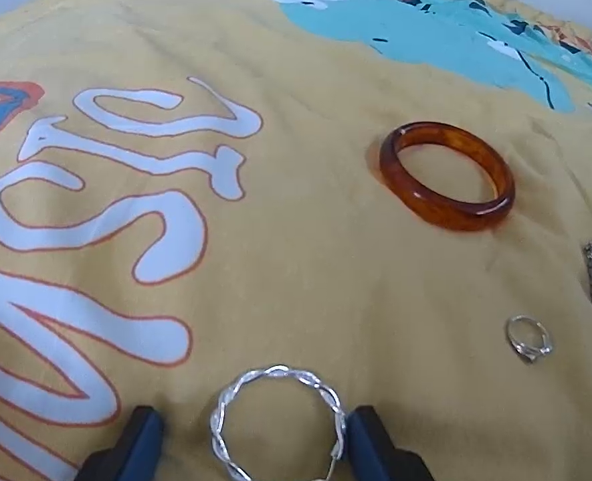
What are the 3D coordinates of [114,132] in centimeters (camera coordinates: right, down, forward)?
(-8.7, -5.6, 18.4)

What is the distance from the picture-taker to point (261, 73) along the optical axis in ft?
0.822

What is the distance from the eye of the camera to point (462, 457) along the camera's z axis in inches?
3.90

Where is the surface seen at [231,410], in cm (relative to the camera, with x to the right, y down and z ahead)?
(-1.7, 4.4, 10.0)

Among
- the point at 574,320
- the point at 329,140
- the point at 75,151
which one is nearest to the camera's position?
the point at 574,320

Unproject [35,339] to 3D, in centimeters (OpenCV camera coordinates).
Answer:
(-7.7, 2.7, 10.1)

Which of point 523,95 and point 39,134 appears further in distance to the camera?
point 523,95

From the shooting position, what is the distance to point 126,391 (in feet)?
0.318

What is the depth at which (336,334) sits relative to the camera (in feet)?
0.404

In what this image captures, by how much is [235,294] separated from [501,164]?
0.166m

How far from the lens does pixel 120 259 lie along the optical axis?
0.422ft

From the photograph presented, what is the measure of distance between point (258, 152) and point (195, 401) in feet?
0.400

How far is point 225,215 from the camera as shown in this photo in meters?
0.152

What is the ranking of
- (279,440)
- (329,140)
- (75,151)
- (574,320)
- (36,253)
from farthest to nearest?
(329,140)
(75,151)
(574,320)
(36,253)
(279,440)

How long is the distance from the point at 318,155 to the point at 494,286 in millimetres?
100

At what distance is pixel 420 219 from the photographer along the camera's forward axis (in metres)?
0.175

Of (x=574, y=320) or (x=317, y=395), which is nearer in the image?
(x=317, y=395)

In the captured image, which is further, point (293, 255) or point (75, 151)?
point (75, 151)

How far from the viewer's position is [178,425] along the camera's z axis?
9.5 cm

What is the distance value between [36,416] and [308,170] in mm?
146

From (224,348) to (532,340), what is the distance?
0.114 metres

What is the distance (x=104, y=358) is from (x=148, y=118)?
137mm

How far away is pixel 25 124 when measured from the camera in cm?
18.8
